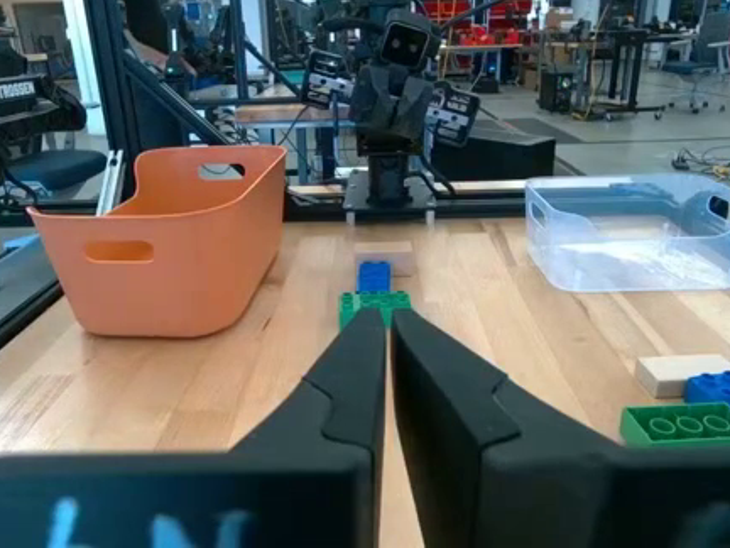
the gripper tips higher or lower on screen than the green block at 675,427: higher
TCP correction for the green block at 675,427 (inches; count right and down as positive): [7.2, 6.2]
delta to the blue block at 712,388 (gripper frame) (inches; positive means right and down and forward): [8.8, 6.0, 7.5]
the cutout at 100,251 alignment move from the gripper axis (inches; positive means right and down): [-8.2, 4.4]
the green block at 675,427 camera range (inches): 12.3
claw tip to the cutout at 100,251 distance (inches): 15.6
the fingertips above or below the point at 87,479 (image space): above
